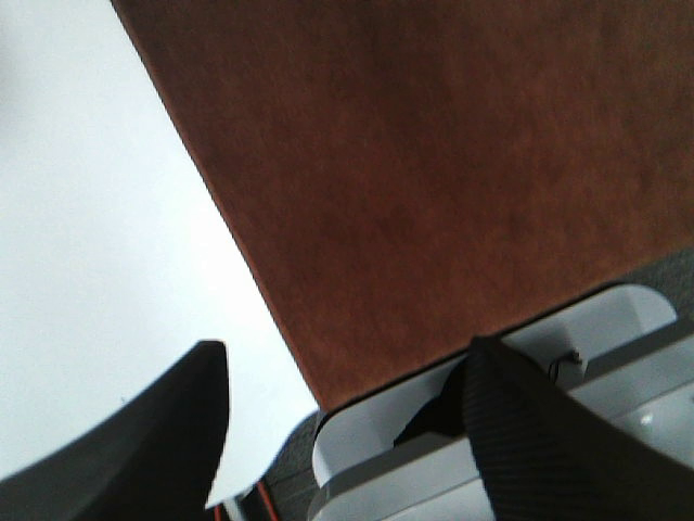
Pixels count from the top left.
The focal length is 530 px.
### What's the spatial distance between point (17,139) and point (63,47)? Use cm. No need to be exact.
Roughly 5 centimetres.

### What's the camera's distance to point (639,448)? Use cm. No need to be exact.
Roughly 8 centimetres.

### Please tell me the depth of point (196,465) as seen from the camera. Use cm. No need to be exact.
Roughly 10 centimetres.

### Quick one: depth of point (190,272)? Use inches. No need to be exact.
Roughly 12 inches.

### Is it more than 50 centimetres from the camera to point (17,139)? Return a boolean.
False

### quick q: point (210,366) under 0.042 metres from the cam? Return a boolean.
False

